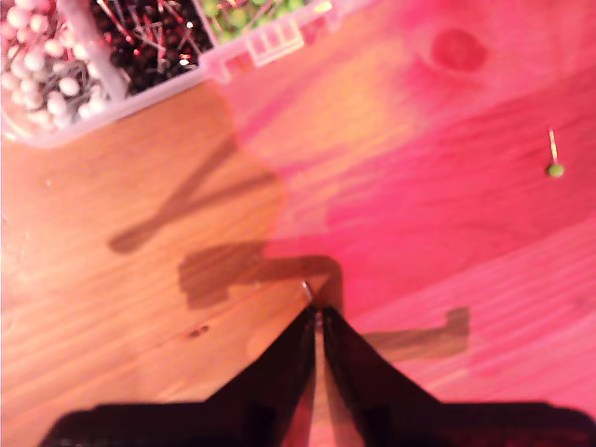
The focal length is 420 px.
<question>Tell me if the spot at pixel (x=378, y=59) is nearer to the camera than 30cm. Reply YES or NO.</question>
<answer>YES</answer>
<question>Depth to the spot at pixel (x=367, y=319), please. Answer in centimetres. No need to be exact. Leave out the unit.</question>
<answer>14</answer>
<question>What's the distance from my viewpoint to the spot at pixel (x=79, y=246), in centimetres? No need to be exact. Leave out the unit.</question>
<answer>12</answer>
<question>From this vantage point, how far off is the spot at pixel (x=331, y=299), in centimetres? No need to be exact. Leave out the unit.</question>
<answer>13</answer>
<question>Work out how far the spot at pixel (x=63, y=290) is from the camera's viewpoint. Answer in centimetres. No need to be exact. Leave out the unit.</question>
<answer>12</answer>
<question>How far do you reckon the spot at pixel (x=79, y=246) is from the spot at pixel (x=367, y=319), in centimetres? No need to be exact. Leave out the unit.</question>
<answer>9</answer>
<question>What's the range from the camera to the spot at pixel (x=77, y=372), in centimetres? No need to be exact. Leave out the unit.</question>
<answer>13</answer>
